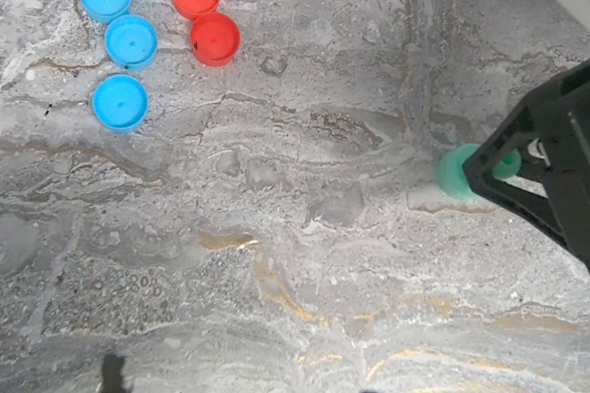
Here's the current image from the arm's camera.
If the small red cap at (215, 37) were moved slightly rightward in the frame, would it get farther from the blue cap at (119, 97) in the image?
yes
If the image were spun half a turn in its own plane, would the small red cap at (215, 37) lie to the right or left of the blue cap at (119, 97)?
left
